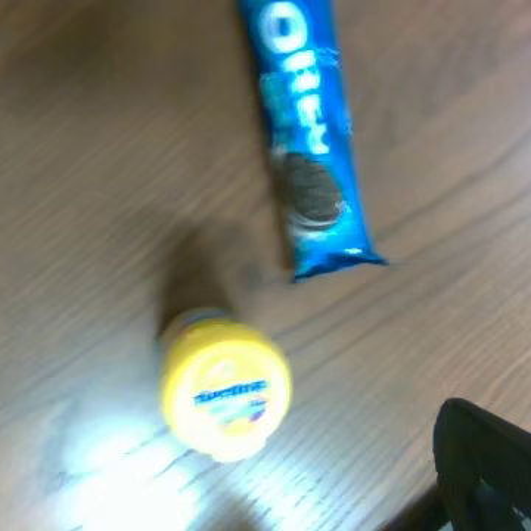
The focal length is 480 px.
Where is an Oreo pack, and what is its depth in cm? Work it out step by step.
Location: (291, 24)
Opposite edges: (270, 140), (349, 124)
Size in the image = √((349 - 270)² + (140 - 124)²) = 81 px
Real size ≈ 4.5 cm
Distance = focal length × real size / size in the image = 480 × 4.5 / 81 = 26.7 cm
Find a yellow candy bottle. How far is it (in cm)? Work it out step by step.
Location: (224, 373)
Opposite edges: (165, 354), (280, 421)
Size in the image = √((280 - 165)² + (421 - 354)²) = 133 px
Real size ≈ 5.9 cm
Distance = focal length × real size / size in the image = 480 × 5.9 / 133 = 21.3 cm
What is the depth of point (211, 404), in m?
0.20
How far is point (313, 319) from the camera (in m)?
0.31
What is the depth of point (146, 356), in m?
0.29
